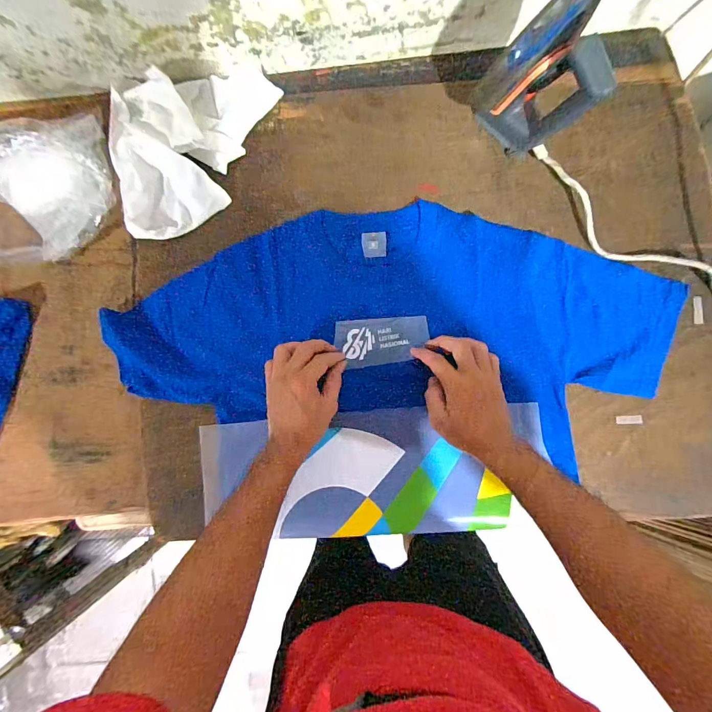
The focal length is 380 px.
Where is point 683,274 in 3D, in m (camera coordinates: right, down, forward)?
(0.428, -0.106, 0.492)

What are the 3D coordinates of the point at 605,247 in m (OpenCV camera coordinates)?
(0.337, -0.146, 0.508)

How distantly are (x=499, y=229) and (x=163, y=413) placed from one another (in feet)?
1.680

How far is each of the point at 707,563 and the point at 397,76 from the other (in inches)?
40.35

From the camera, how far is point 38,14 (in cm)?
44.5

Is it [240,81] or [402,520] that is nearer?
[402,520]

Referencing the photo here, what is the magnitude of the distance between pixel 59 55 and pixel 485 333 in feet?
2.216

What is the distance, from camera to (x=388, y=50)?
54.2cm

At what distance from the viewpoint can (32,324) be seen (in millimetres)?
526

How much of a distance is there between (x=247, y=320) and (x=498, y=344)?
1.102 ft

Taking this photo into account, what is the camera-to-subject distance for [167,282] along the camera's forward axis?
52.5 centimetres

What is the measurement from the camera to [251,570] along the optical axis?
1.143 feet

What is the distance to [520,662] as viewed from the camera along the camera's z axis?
1.412 feet

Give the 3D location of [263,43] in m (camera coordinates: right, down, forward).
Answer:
(-0.125, -0.422, 0.508)

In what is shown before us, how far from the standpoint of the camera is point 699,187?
0.504 m

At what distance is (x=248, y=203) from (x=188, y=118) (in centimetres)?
12.2

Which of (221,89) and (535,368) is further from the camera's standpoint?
(221,89)

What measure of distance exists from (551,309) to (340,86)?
43.2 centimetres

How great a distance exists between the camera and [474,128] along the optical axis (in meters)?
0.526

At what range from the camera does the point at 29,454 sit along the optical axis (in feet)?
1.692

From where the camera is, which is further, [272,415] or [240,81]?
[240,81]
